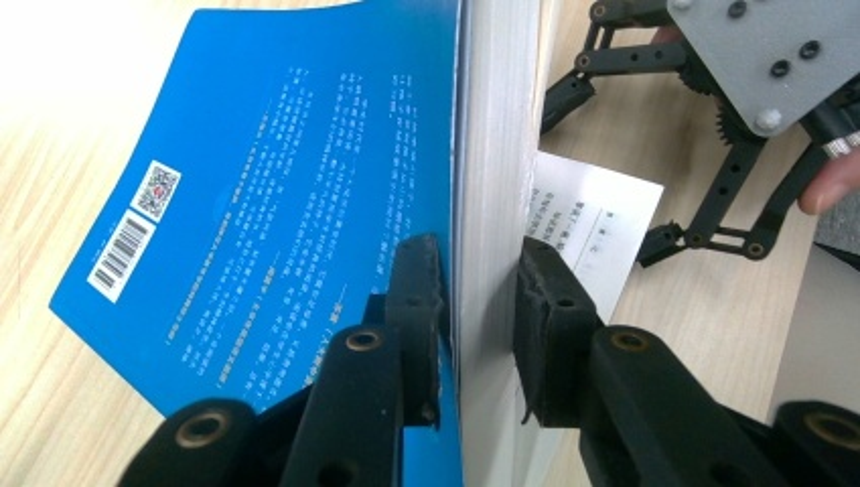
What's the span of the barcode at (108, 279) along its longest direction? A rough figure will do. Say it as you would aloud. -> Five centimetres
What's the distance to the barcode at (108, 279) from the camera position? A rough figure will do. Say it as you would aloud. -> Twenty-four centimetres
